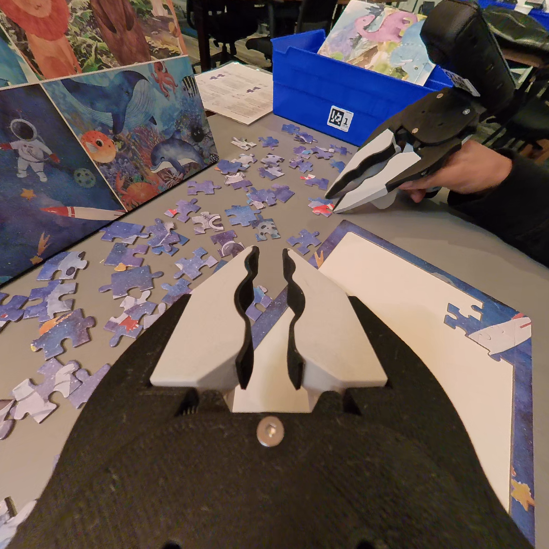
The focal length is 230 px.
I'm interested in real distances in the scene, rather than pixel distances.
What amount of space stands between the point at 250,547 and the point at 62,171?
273 mm

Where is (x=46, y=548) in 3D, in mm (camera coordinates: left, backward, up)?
(36, -37, -44)

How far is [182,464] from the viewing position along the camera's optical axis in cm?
4.5

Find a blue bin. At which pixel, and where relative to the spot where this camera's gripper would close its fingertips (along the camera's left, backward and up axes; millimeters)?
(312,86), offset (-62, -228, 297)

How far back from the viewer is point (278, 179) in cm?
32.6

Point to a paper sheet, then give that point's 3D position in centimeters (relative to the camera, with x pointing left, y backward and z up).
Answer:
(234,92), at (8.5, -48.8, 38.6)

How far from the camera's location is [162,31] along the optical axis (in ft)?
0.750

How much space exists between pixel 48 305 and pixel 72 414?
0.294 ft

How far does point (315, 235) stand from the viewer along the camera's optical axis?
0.878ft

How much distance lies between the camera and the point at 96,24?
19.0cm

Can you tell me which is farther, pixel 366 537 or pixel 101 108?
pixel 101 108

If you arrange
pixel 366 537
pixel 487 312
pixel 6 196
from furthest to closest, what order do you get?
pixel 487 312 → pixel 6 196 → pixel 366 537

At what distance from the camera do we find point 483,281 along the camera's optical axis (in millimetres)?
257

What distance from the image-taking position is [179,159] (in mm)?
280

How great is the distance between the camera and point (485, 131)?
223.7cm

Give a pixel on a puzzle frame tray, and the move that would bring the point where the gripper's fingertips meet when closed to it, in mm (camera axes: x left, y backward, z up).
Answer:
[422, 300], offset (-148, -79, -40)

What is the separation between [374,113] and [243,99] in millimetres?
266

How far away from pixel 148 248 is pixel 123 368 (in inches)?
7.41

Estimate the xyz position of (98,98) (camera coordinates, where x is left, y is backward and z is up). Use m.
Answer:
(0.156, -0.204, 0.156)

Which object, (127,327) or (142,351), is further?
(127,327)
